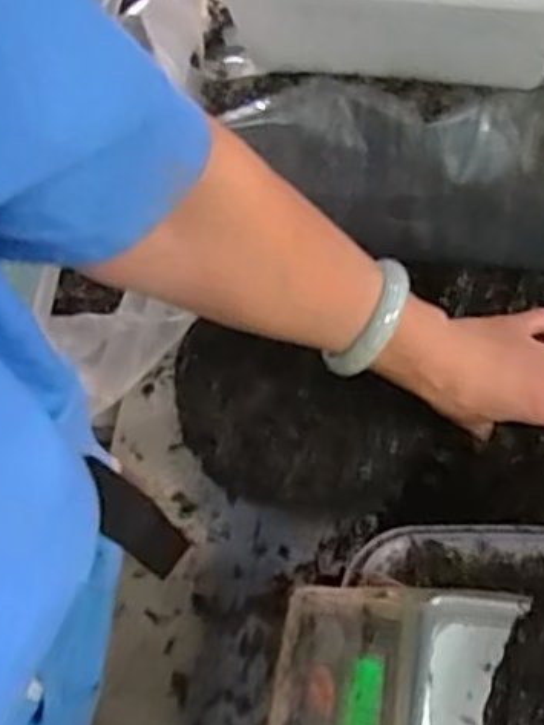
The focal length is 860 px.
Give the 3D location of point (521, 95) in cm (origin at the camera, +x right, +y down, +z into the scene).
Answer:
(16.7, -17.8, 54.1)

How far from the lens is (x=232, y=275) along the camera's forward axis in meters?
0.382

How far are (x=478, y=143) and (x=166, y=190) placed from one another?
29.9 centimetres

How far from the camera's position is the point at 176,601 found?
63.9cm

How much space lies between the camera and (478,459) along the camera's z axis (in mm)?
592

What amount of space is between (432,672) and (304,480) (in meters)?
0.236

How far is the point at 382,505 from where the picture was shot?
630 mm

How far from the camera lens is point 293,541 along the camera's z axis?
63.7 cm

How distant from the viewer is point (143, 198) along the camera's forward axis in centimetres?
32.2

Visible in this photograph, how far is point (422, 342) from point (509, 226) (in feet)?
0.525

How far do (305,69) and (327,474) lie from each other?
27.8 cm

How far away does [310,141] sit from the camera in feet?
1.912

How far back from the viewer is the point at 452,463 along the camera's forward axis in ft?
1.972

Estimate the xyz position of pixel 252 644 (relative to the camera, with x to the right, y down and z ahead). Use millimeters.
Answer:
(-11, 191, 622)

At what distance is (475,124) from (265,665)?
0.394 meters

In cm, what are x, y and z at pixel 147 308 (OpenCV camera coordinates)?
(-8.5, -4.0, 60.9)

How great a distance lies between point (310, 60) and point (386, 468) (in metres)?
0.287

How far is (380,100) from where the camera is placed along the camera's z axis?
1.845 ft
